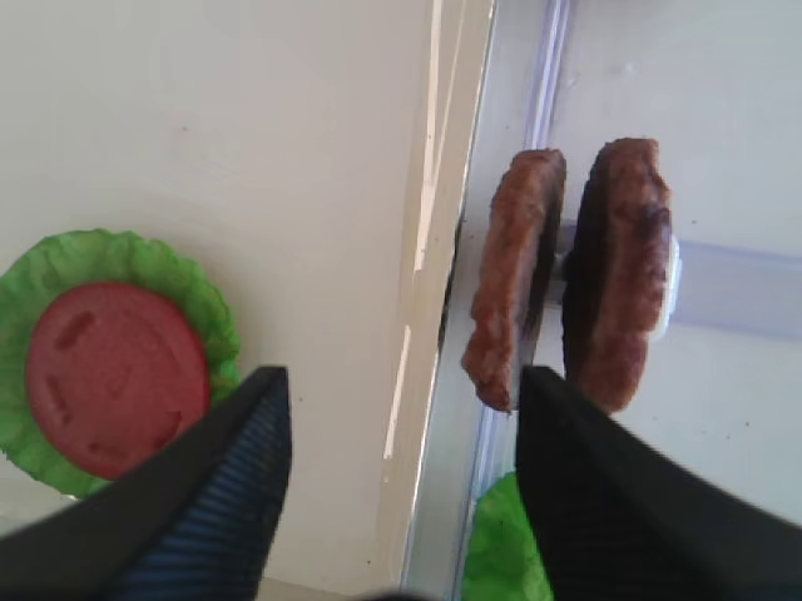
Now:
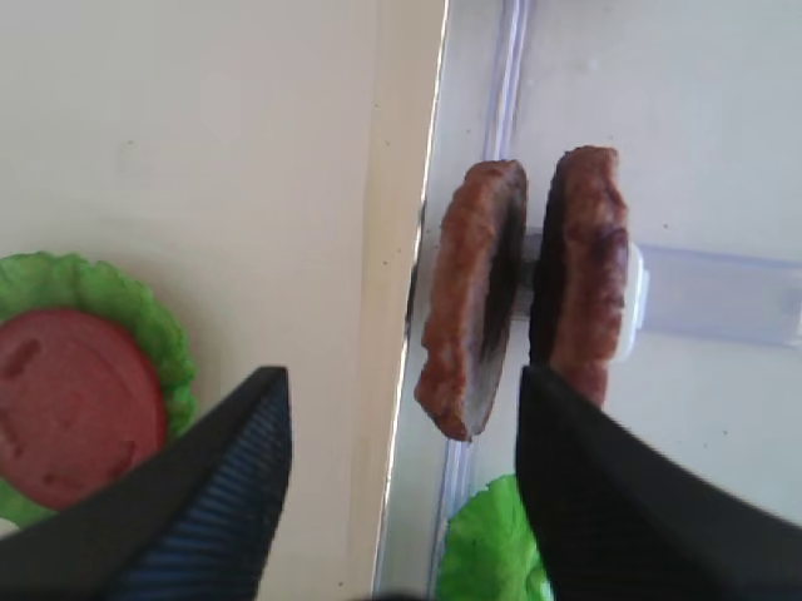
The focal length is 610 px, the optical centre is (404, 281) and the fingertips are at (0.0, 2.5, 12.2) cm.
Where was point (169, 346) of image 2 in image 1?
[217, 322]
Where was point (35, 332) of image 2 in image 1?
[90, 305]
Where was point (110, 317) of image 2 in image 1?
[162, 292]
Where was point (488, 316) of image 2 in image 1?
[533, 291]
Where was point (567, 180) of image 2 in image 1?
[609, 167]
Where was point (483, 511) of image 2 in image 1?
[510, 491]
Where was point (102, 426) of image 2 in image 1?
[149, 396]
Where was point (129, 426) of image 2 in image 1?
[176, 397]
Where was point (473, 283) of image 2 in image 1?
[522, 257]
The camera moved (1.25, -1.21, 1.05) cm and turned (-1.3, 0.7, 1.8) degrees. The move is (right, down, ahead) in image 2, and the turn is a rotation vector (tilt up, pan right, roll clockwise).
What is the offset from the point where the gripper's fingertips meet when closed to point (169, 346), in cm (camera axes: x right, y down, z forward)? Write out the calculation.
In image 1: (217, 322)
Lens distortion: small
Corrected for the turn = (217, 322) rotated by (1.3, -0.7, -1.8) degrees = (210, 314)
Parallax in x = 210 - 169 = 41 px
Pixels from centre = 210 - 404 = -194 px
Depth = (focal length × move right - pixels from centre × move ahead) / parallax = (610 × 1.25 - (-194) × 1.05) / 41 = (762.5 - (-203.7)) / 41 = 966.2 / 41 = 23.6 cm
Right of the camera = (x - centre x) × depth / focal length = (169 - 404) × 23.6 / 610 = -9.1 cm
Down from the camera = (y - centre y) × depth / focal length = (346 - 281) × 23.6 / 610 = 2.5 cm
From the fingertips = (right, down, depth) - fingertips = (-9.1, 2.5, 23.6) - (0.0, 2.5, 12.2) = (-9.1, 0.0, 11.4) cm
Between the fingers? no
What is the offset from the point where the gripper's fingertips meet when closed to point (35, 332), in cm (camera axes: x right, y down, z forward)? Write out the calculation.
In image 1: (90, 305)
Lens distortion: small
Corrected for the turn = (90, 305) rotated by (1.3, -0.7, -1.8) degrees = (81, 301)
Parallax in x = 81 - 35 = 46 px
Pixels from centre = 81 - 404 = -323 px
Depth = (focal length × move right - pixels from centre × move ahead) / parallax = (610 × 1.25 - (-323) × 1.05) / 46 = (762.5 - (-339.15)) / 46 = 1101.65 / 46 = 23.9 cm
Right of the camera ≈ -14.3 cm
Down from the camera ≈ 2.0 cm
From the fingertips = (right, down, depth) - fingertips = (-14.3, 2.0, 23.9) - (0.0, 2.5, 12.2) = (-14.3, -0.5, 11.7) cm
Between the fingers? no
